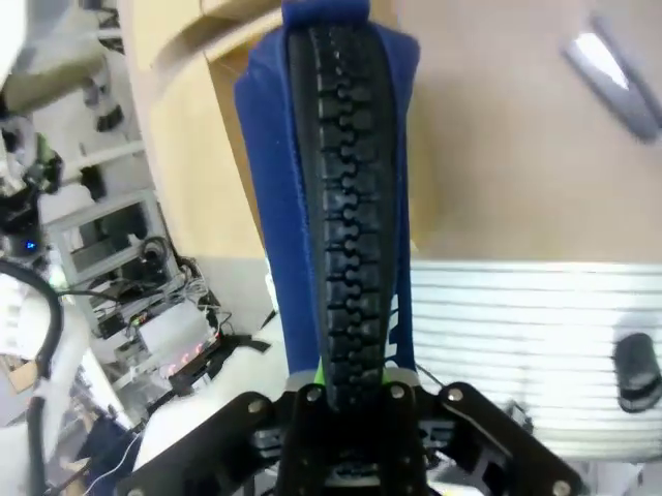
What's the range from the camera to the pouch seen at (x=341, y=154)? Reply in plain English.
The distance between the lens and the pouch seen at (x=341, y=154) is 9.0 cm.

Roughly how far is the spot at (x=179, y=211) from the pouch seen at (x=341, y=154) in the actual scene? Reply in plain English.
The distance of the spot at (x=179, y=211) from the pouch seen at (x=341, y=154) is about 47.7 cm.

i need the depth for the spot at (x=170, y=167)
Reply in plain English.
From the lens, the spot at (x=170, y=167) is about 48.4 cm away.

Tell me how far into the scene the spot at (x=179, y=211) sits, measured from the camera. Reply in plain English.
Looking through the camera, the spot at (x=179, y=211) is about 50.9 cm away.

Find the distance between the spot at (x=481, y=252) and the camera. Reply in plain English.
The spot at (x=481, y=252) is at a depth of 37.8 cm.

